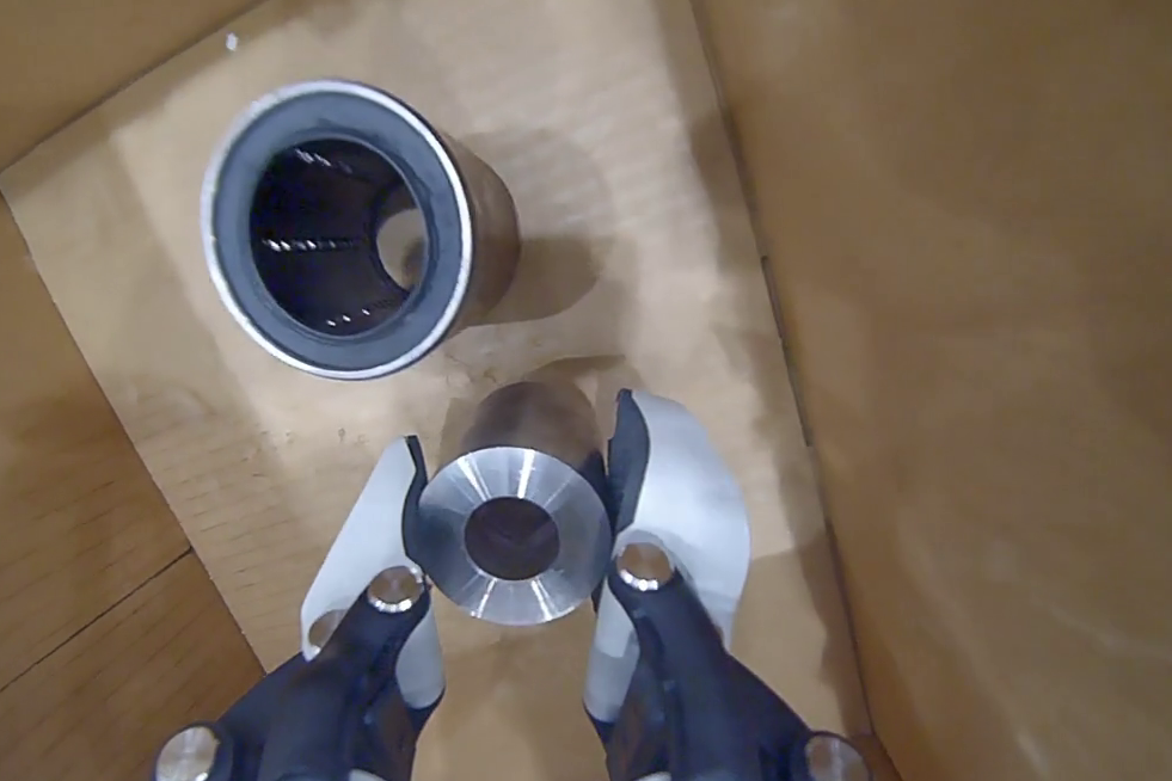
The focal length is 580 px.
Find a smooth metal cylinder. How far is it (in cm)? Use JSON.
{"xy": [513, 529], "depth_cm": 10.5}
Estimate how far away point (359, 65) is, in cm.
15.3
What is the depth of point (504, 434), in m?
0.106
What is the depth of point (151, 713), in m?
0.176
